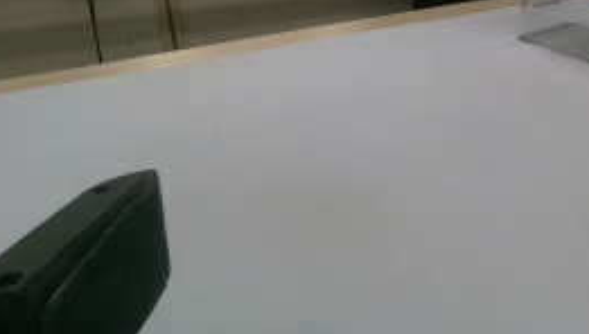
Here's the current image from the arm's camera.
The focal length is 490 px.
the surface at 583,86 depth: 0.365 metres
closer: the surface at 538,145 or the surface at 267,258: The surface at 267,258
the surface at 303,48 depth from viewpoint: 0.451 metres
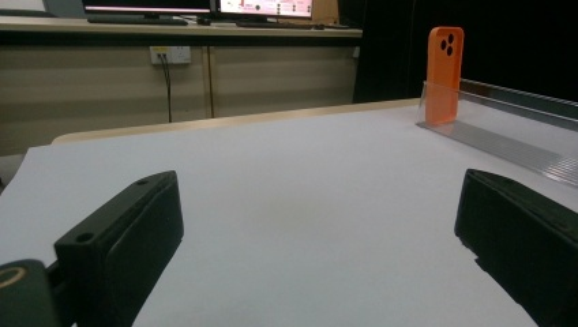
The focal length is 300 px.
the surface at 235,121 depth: 0.528 metres
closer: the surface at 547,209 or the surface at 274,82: The surface at 547,209
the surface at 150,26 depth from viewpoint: 1.233 metres
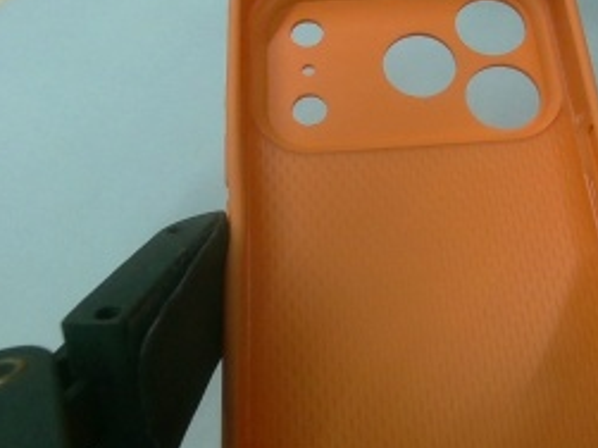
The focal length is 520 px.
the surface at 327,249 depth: 0.094 metres
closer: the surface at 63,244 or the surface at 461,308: The surface at 461,308
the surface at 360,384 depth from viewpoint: 0.086 metres
